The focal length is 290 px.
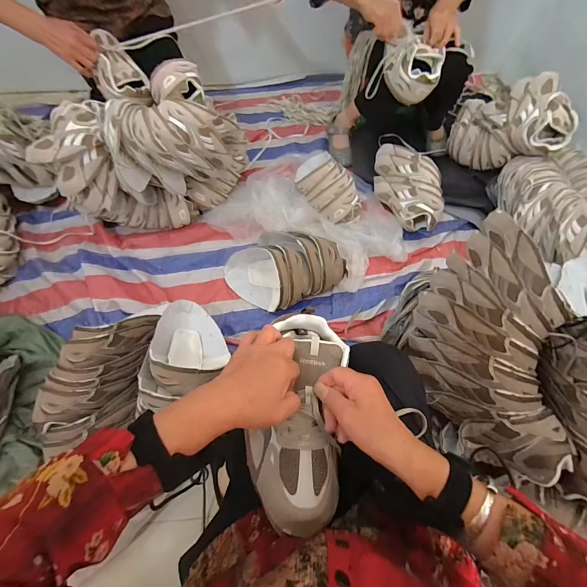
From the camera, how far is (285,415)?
1.014 ft

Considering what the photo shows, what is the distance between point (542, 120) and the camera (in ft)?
2.63

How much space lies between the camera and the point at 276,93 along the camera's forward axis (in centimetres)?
133.9

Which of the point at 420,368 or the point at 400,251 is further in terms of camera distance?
the point at 400,251

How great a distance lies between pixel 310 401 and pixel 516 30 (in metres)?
1.85

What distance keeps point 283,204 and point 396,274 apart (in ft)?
1.32

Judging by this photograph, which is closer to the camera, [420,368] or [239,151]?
[420,368]

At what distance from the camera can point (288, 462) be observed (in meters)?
0.35

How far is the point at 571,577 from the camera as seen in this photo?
0.23 m

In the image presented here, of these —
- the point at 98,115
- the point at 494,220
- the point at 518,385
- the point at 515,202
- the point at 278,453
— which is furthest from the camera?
the point at 515,202

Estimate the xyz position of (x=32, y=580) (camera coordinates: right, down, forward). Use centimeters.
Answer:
(-16.3, 18.0, 18.2)

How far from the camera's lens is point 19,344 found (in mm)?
763

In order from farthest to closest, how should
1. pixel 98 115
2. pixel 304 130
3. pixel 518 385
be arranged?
pixel 304 130 > pixel 98 115 > pixel 518 385

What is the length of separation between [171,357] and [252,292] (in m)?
0.29

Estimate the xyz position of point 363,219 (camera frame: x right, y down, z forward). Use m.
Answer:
(0.227, -0.241, 0.944)

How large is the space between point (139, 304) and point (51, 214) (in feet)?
1.66

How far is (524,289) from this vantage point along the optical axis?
0.50m

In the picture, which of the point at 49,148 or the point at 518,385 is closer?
the point at 518,385

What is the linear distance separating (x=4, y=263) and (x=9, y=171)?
30.1 centimetres

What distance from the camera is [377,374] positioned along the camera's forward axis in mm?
382

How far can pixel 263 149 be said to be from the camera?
115.7 cm

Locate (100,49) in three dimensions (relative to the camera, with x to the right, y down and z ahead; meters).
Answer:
(-0.520, -0.656, 0.783)

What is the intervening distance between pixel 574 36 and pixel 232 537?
1824 mm
